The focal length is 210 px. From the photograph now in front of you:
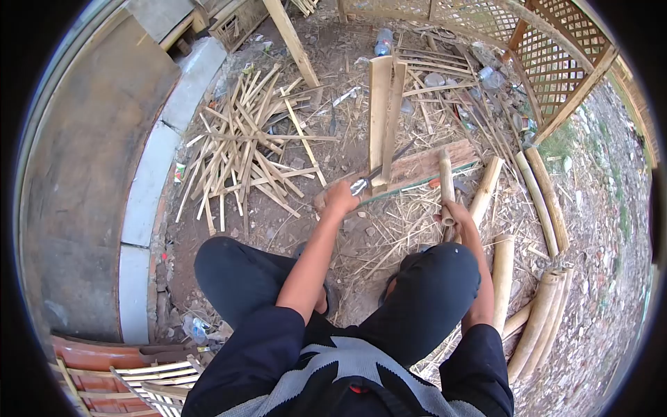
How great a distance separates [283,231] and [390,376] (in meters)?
0.666

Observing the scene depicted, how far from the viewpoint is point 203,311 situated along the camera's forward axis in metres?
0.772

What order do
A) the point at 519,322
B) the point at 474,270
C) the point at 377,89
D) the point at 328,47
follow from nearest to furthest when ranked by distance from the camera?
the point at 474,270, the point at 377,89, the point at 519,322, the point at 328,47

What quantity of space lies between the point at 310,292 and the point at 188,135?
1.087 m

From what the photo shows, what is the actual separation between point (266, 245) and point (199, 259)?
0.479 m

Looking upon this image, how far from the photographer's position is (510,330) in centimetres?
56.6

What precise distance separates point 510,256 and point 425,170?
49.3 cm

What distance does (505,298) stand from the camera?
22.87 inches

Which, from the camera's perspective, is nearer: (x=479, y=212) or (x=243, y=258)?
(x=243, y=258)

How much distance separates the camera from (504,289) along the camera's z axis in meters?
0.595

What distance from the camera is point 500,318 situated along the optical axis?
55.9 cm

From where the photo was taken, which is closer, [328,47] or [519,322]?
[519,322]

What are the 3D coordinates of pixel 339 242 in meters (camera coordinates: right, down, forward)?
(0.003, 0.099, 0.786)

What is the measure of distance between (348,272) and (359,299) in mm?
110

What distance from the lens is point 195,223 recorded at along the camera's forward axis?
0.807 meters

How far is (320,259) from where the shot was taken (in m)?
0.427

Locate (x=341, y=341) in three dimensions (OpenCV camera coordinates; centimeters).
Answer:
(0.5, 27.7, 41.1)

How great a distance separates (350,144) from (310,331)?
0.707 metres

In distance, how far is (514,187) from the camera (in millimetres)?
720

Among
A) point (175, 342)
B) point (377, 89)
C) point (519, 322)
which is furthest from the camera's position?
point (175, 342)

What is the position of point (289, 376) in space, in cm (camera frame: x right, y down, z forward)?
(-6.6, 21.5, 22.0)

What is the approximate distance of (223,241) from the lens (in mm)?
349

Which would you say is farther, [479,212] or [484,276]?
[479,212]
